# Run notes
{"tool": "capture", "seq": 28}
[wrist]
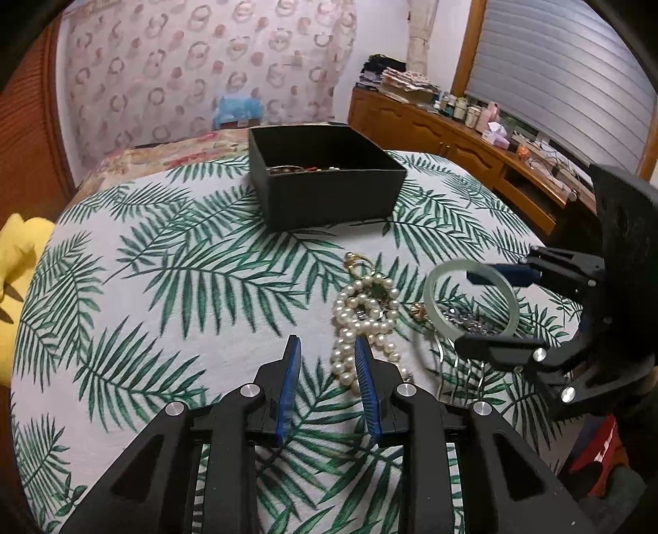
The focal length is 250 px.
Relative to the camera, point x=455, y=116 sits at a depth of one hundred thirty-four centimetres.
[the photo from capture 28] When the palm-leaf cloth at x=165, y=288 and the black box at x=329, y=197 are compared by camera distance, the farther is the black box.
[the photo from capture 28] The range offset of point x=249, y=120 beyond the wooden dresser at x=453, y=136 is forty centimetres.
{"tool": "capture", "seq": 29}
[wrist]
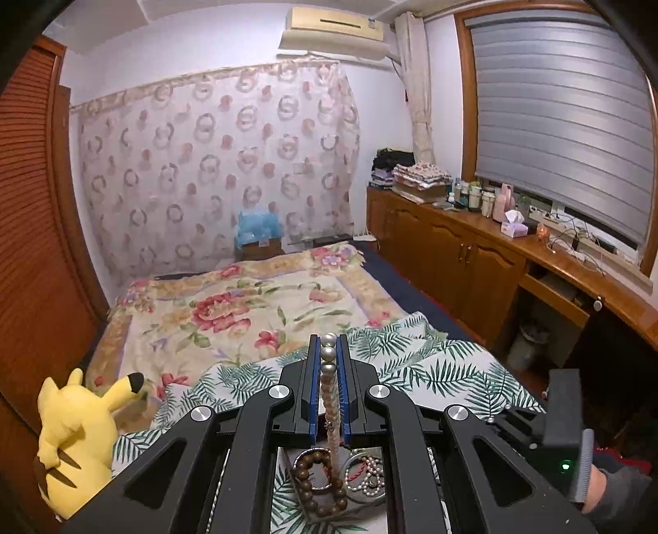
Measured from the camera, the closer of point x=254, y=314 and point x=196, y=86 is point x=254, y=314.
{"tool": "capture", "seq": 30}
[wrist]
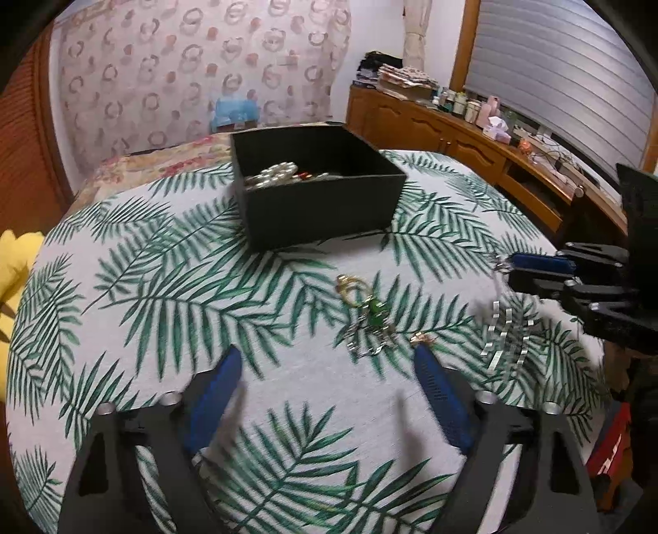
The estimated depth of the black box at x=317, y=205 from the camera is seventeen centimetres.
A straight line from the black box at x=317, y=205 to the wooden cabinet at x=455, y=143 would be one hundred thirty-nine centimetres long.
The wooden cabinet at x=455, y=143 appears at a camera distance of one hundred thirteen centimetres.
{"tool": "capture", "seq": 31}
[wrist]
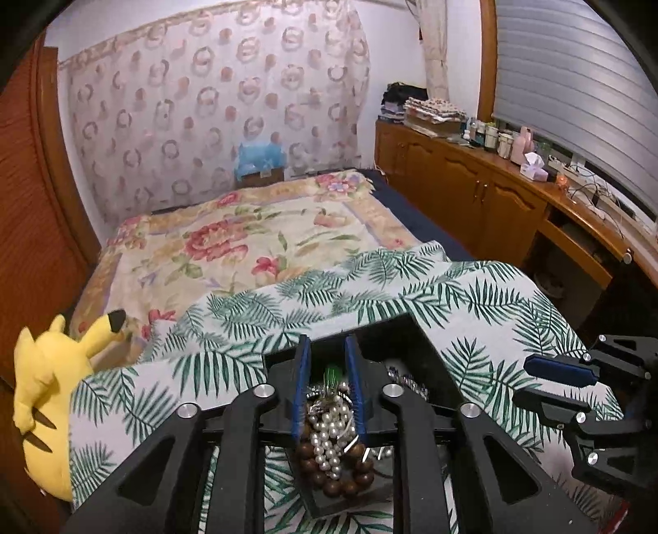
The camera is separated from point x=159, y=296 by sixty-eight centimetres.
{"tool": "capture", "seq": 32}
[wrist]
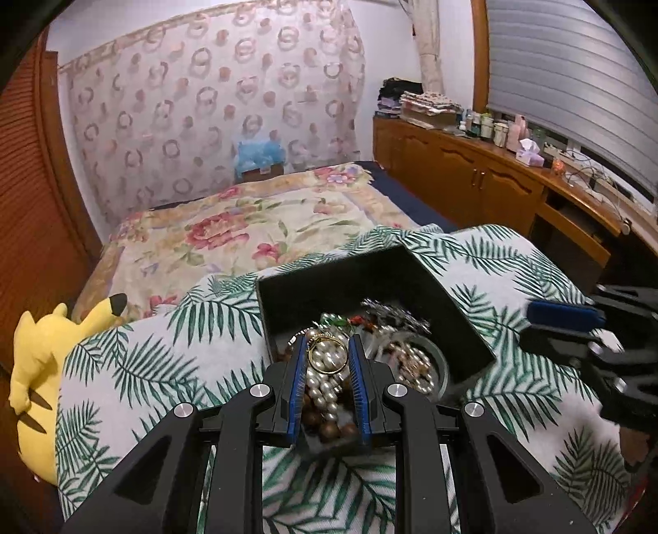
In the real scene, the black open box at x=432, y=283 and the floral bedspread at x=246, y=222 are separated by ninety centimetres, point to point.
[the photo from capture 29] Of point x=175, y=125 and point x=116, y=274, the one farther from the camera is point x=116, y=274.
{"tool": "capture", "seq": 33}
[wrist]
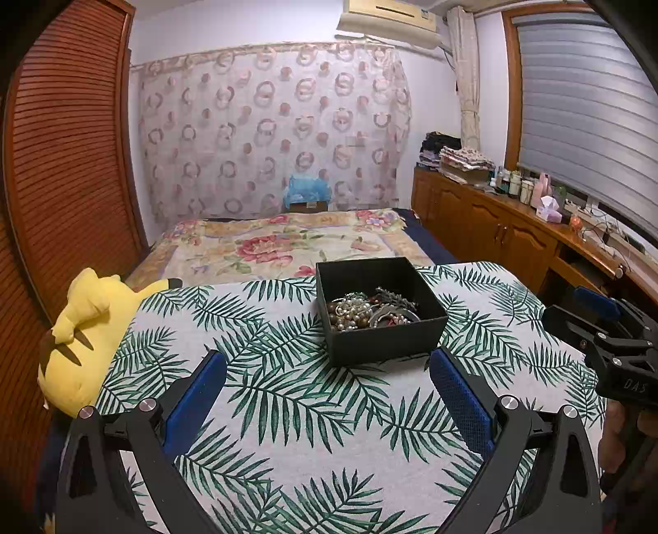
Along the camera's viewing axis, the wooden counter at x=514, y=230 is one hundred thirteen centimetres out.
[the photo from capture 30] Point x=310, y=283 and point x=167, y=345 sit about eleven centimetres from each other.
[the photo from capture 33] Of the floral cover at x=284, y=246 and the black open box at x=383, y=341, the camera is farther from the floral cover.
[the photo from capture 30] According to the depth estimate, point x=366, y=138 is one hundred eighty-four centimetres from the camera.
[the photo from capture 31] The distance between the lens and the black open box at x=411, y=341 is twenty-one centimetres.
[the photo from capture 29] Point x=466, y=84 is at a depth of one hundred twenty-three centimetres.
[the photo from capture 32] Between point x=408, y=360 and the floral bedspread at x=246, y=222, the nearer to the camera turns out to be point x=408, y=360.
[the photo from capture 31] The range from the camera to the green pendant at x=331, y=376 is twenty-one centimetres.
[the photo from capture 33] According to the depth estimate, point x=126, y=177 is eighty-seven centimetres from the camera.
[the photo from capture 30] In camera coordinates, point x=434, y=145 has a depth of one hundred twenty-seven centimetres.
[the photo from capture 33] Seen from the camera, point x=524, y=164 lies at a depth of one hundred thirty-two centimetres.
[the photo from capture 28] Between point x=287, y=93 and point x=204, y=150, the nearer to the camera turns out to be point x=204, y=150.
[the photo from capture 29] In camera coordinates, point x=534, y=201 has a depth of one hundred eighteen centimetres.
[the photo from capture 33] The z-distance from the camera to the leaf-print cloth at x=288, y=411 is twenty-two centimetres.
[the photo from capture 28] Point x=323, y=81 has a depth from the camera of one hundred sixty-two centimetres.
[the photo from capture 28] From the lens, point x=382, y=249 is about twenty-two centimetres away.
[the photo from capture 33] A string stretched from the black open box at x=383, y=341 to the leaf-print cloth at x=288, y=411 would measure twelve centimetres.
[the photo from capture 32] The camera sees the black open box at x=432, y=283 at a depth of eighteen centimetres.
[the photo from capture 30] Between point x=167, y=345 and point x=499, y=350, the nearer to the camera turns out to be point x=167, y=345.
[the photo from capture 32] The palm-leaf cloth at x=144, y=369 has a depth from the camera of eighteen centimetres.
